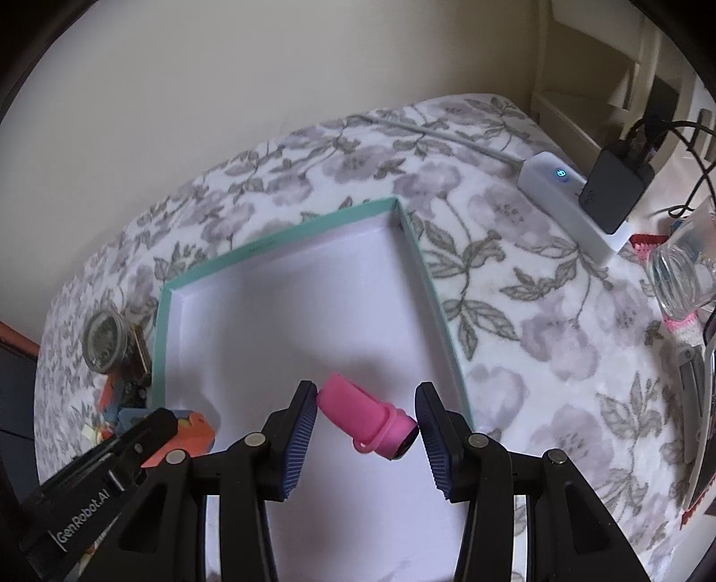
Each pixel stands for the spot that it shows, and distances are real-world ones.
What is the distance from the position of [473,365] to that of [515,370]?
3.0 cm

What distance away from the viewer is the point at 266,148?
31.4cm

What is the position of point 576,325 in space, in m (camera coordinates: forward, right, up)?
(0.158, 0.156, -0.007)

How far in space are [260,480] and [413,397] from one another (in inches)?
4.72

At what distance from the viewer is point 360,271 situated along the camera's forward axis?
0.21 metres

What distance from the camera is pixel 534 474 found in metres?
0.06

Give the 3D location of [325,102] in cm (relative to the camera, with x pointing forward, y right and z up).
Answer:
(29.8, -5.3, 29.7)

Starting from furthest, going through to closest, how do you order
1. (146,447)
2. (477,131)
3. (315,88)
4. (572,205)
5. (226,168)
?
(226,168) → (315,88) → (477,131) → (572,205) → (146,447)

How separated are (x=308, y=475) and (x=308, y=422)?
0.292ft

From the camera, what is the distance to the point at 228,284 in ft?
0.76

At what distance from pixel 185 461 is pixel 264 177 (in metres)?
0.32

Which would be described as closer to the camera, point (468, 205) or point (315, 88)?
point (468, 205)

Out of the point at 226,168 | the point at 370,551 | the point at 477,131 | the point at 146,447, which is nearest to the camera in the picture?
the point at 146,447

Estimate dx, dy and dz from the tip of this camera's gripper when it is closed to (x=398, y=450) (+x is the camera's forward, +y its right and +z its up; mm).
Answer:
(-32, 13, -16)

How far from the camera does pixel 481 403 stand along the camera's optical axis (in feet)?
0.52

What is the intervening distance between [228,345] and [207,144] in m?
0.32

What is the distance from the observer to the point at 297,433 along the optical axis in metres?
0.08

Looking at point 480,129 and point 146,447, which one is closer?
point 146,447

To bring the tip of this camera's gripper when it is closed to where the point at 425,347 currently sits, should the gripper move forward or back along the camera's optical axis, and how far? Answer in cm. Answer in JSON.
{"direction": "forward", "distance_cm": 4.6}

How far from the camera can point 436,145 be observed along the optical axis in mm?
250

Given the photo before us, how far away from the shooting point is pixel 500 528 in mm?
41

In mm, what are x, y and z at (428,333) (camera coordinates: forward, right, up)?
(178, 43, -12)

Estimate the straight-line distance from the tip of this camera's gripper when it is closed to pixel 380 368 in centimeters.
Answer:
4.9

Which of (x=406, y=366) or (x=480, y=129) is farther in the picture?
(x=480, y=129)

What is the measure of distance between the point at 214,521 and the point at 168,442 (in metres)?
0.10

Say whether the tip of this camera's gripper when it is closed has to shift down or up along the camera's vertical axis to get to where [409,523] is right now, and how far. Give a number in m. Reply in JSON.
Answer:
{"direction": "down", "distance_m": 0.093}

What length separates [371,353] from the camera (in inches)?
7.17
